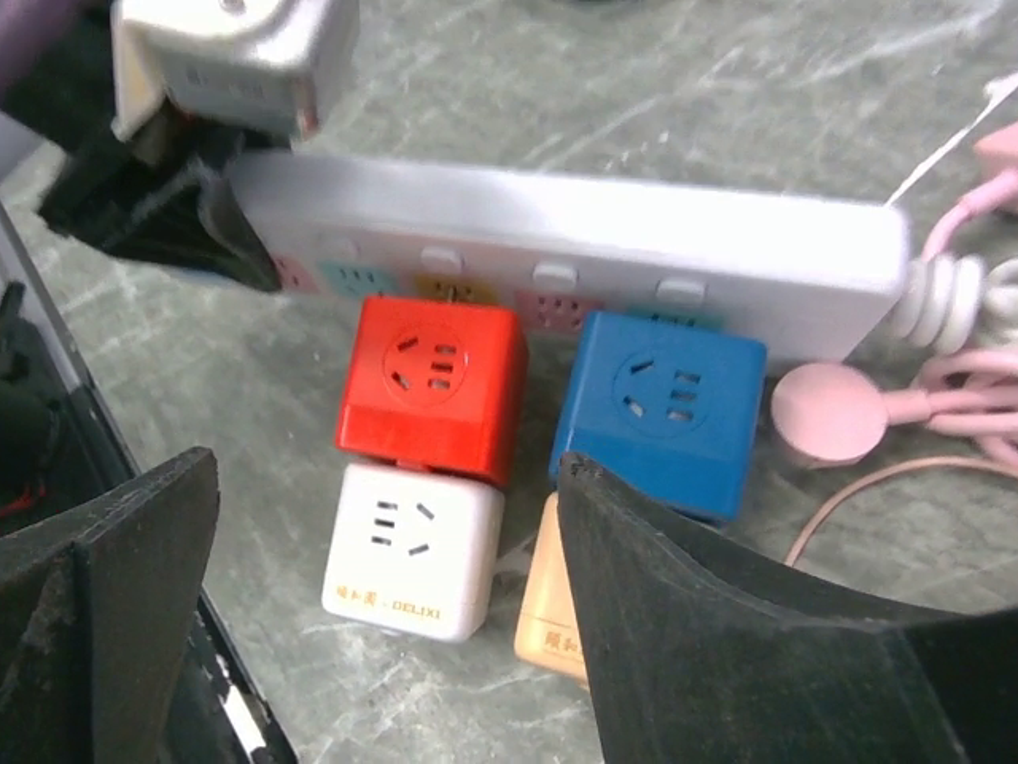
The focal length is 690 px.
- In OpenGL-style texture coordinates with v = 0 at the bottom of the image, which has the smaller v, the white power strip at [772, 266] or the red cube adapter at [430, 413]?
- the red cube adapter
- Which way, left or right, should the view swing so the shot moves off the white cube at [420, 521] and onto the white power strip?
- right
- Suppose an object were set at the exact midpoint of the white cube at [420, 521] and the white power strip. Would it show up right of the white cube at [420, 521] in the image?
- yes
